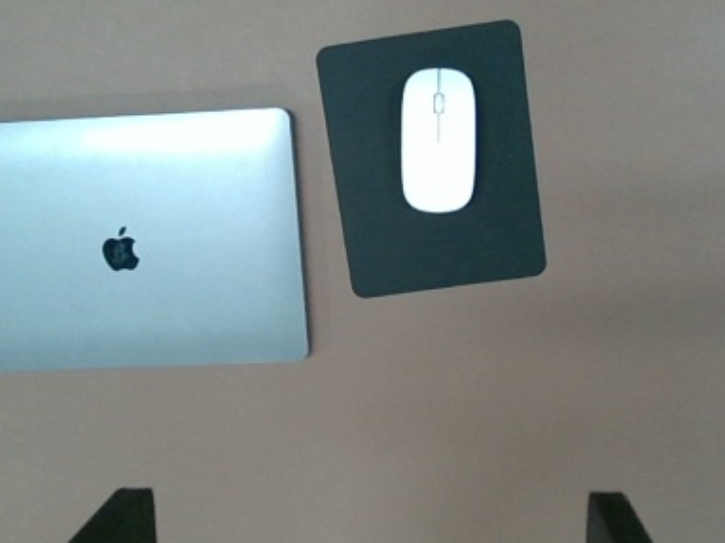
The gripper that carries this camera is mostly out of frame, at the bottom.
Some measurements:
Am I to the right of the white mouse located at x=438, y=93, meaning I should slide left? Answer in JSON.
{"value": false}

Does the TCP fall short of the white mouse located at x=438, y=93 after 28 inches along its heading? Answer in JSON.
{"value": false}

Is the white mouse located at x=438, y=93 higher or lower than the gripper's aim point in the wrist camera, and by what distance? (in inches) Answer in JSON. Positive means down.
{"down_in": -5.9}

